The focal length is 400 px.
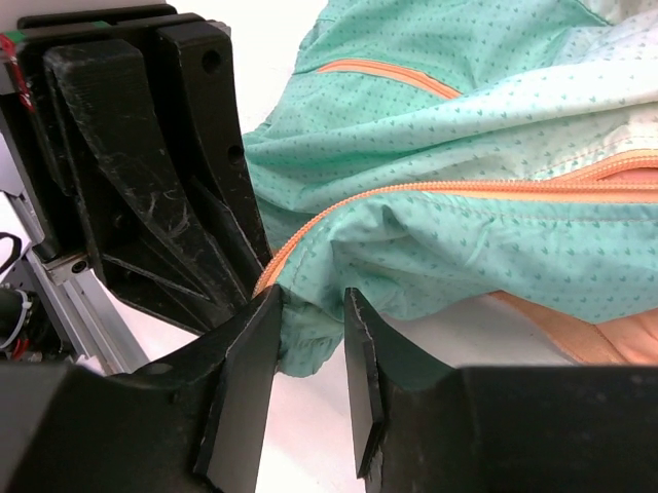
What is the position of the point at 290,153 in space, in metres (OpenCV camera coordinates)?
(-0.022, -0.057, 0.231)

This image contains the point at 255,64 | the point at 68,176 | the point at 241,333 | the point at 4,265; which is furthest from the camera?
the point at 4,265

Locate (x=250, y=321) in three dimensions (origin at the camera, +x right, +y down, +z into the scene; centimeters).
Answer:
(-2.0, 1.8, 10.4)

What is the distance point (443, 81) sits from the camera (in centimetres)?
23.9

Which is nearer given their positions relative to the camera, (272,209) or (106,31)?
(106,31)

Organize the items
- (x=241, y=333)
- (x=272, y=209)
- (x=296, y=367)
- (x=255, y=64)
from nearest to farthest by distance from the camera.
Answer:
(x=241, y=333)
(x=296, y=367)
(x=272, y=209)
(x=255, y=64)

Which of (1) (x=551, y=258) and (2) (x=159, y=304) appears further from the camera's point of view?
(2) (x=159, y=304)

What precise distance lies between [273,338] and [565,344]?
0.505ft

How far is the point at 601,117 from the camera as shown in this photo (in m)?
0.16

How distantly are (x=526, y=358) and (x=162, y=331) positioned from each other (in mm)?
285

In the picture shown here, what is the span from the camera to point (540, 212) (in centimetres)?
14.0

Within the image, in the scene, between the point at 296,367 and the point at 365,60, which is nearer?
the point at 296,367

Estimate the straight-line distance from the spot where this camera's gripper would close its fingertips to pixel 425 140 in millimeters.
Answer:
94

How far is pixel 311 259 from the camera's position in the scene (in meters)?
0.14

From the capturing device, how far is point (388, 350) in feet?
0.29

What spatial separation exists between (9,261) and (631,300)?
0.61 meters

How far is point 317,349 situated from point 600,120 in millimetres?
144

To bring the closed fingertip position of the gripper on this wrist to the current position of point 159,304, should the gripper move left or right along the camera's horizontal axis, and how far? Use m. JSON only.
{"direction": "left", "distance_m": 0.062}

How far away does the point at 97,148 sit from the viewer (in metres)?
0.11

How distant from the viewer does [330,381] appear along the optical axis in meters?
0.26

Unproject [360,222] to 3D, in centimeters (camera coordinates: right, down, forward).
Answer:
(1.0, -1.0, 13.6)

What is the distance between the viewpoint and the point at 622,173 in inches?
6.02

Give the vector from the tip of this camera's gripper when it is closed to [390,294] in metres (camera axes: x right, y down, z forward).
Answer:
(0.031, 0.000, 0.011)

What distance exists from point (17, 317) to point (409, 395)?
504 millimetres

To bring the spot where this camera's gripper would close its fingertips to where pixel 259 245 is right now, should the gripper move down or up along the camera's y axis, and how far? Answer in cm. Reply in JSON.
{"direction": "up", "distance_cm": 1.9}

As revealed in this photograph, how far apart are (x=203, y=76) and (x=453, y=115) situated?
0.352 feet

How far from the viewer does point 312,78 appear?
28.8 cm
